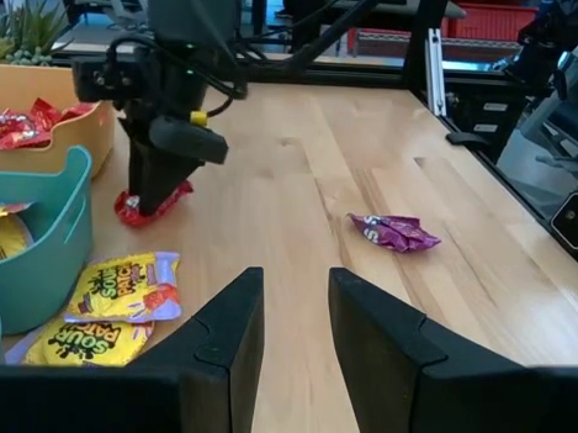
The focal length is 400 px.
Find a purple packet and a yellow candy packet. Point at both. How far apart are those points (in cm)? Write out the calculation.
Purple packet: pixel (393, 231), depth ~ 37.2 cm
Yellow candy packet: pixel (104, 344), depth ~ 25.8 cm
Offset in the image plane ~ 23.4 cm
Depth offset = 37.2 - 25.8 = 11.4 cm
Distance = sqrt(offset in the image plane**2 + depth offset**2) = sqrt(23.4**2 + 11.4**2) = 26.0 cm
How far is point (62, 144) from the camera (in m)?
0.37
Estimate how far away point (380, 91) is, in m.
0.71
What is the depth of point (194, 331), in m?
0.07
